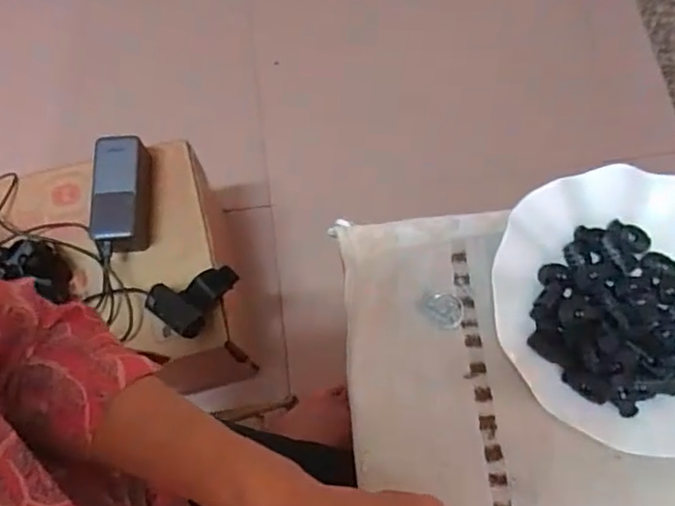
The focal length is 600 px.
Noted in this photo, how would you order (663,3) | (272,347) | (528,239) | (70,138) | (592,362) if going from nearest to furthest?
(592,362)
(528,239)
(272,347)
(663,3)
(70,138)

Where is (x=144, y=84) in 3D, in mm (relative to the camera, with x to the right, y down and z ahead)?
(-551, -482, 1714)

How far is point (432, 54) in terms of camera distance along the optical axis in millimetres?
1585

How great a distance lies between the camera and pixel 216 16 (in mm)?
1595

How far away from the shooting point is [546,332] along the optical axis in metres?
0.377

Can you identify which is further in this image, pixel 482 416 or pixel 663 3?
pixel 663 3

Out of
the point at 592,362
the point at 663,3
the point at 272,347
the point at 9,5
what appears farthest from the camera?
the point at 9,5

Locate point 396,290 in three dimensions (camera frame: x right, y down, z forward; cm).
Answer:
(4.0, 2.5, 40.6)

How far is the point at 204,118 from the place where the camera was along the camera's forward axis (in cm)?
179.5

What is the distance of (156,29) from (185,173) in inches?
41.28

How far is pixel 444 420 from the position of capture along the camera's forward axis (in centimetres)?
38.3

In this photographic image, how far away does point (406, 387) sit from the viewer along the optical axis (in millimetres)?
392

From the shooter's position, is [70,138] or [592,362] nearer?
[592,362]

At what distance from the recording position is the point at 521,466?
0.370 metres

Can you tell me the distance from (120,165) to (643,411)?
591 mm

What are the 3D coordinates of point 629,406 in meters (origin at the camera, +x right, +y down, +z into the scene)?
(0.178, 0.094, 0.365)

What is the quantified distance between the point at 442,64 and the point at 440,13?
0.160 m

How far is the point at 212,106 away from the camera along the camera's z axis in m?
1.778

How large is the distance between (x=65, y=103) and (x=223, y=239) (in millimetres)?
1041

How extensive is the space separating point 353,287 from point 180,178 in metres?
0.412

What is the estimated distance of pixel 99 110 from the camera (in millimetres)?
1712

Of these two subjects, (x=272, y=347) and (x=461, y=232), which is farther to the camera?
(x=272, y=347)

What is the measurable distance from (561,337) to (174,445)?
239mm
